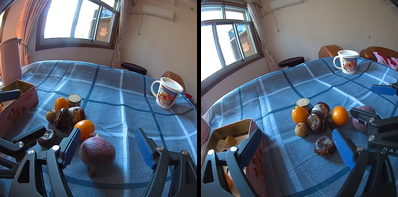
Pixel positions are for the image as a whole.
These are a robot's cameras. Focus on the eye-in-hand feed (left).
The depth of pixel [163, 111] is 26.3 cm.
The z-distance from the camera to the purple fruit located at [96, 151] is 9.9 cm.
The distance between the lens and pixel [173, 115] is 24.0 cm.
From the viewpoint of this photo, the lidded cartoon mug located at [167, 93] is 24.9 cm away.
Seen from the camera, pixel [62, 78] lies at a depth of 34.6 cm.
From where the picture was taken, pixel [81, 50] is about 142.1 cm away.
